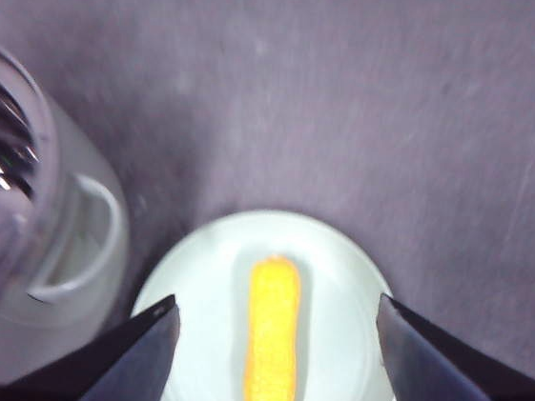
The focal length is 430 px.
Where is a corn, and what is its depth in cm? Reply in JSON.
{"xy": [270, 376], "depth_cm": 28.9}
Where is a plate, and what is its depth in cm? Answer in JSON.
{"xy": [344, 399], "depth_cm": 31.5}
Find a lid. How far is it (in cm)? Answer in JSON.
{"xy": [11, 159], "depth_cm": 34.8}
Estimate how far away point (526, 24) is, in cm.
44.8
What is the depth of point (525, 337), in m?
0.331
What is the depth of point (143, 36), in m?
0.452
